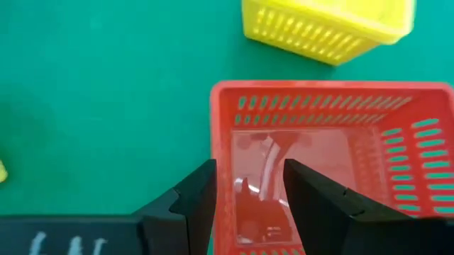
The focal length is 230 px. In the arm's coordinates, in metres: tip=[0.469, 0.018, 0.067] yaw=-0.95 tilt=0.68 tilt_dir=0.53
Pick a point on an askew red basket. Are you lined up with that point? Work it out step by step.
Askew red basket: pixel (333, 156)
Where the gripper would land if lowered straight down: (235, 180)
Error right in the picture ≈ 0.077 m
Error up in the picture ≈ 0.020 m
Picture right, in the arm's axes = (cos(yaw), sin(yaw)) = (cos(-0.95), sin(-0.95)) = (0.582, -0.813)
Picture up, in the arm's axes = (-sin(yaw), cos(yaw)) = (0.813, 0.582)
Move = error right × picture right + error up × picture up = 0.077 × (0.582, -0.813) + 0.020 × (0.813, 0.582) = (0.061, -0.051) m
Goal = tip + move = (0.469, 0.018) + (0.061, -0.051) = (0.530, -0.033) m
Length of the move = √(0.061² + (-0.051)²) = 0.080 m
Lined up (within 0.02 m)? 0.080 ≥ 0.02, so no
